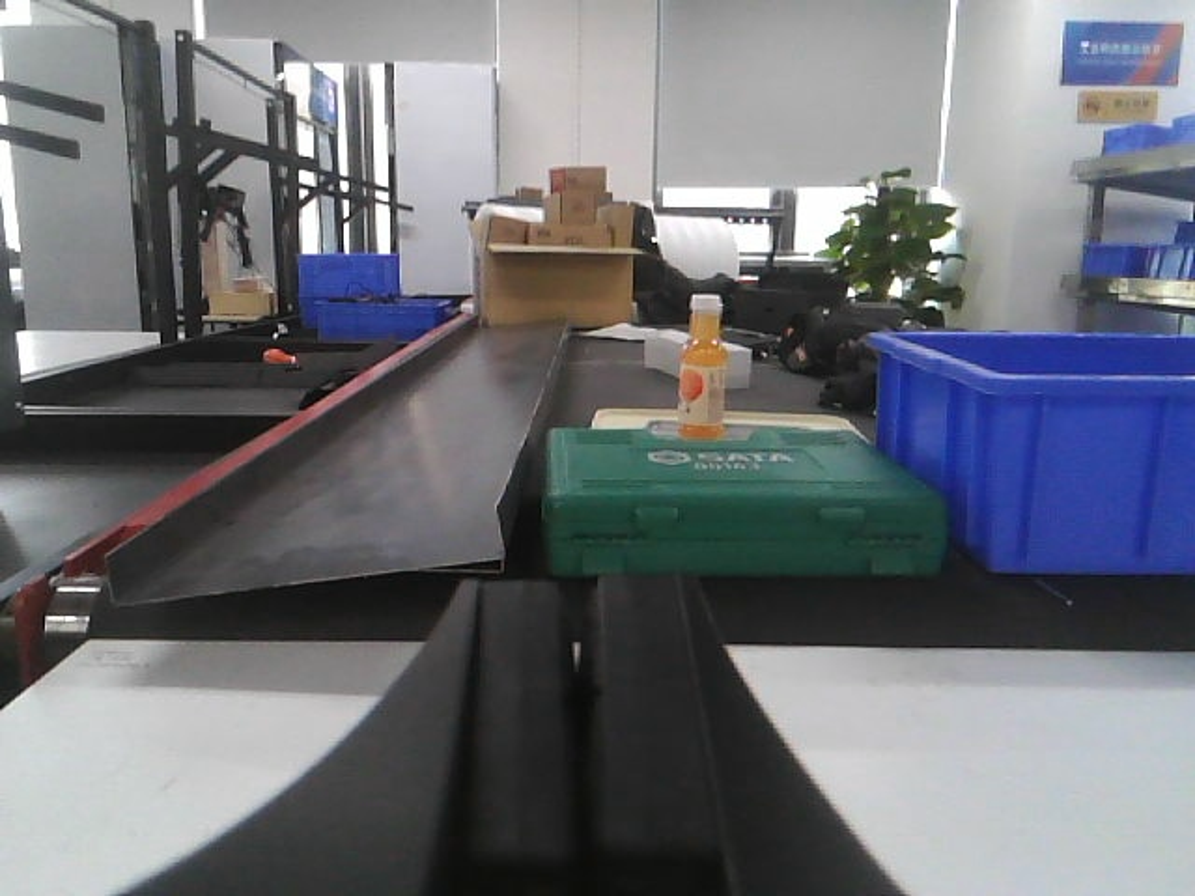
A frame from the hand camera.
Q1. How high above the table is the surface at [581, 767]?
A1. about 12 in

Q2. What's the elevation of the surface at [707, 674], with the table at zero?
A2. about 12 in

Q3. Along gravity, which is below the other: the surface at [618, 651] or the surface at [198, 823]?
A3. the surface at [198, 823]

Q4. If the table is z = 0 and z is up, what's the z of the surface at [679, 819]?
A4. about 12 in

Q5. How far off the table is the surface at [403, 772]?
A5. about 12 in

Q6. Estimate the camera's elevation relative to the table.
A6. about 14 in

